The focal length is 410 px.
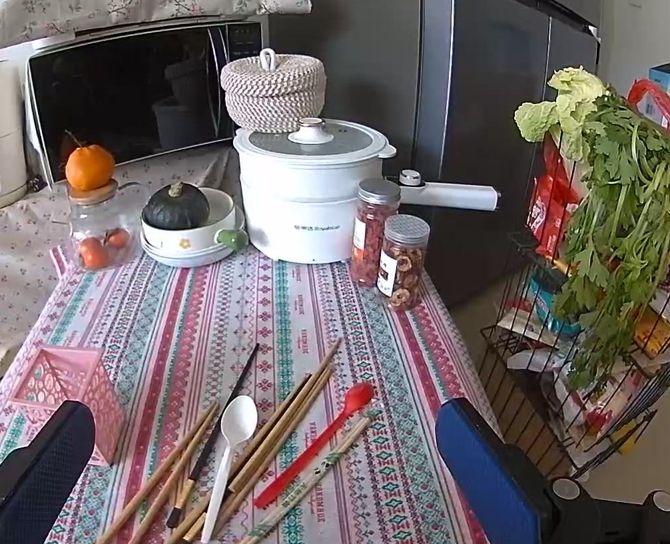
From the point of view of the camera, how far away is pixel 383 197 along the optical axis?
52.0 cm

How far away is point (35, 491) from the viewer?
0.061m

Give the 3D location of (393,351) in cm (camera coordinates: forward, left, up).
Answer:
(49.1, -7.3, -9.5)

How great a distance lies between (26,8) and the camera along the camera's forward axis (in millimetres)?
390

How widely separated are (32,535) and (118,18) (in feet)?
2.337

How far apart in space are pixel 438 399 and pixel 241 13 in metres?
0.698

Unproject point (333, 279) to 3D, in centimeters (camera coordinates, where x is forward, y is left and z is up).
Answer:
(60.2, 0.2, -1.1)

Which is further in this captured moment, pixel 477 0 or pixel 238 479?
pixel 477 0

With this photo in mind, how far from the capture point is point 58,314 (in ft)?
1.594

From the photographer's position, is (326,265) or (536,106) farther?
(326,265)

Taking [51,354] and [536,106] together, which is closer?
[51,354]

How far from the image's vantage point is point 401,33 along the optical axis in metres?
0.658

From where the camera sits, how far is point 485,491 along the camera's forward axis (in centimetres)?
8.2

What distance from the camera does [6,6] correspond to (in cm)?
36.4

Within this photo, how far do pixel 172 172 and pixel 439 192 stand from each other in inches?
20.23

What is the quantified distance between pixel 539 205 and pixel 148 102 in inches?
26.10

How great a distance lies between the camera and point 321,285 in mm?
590
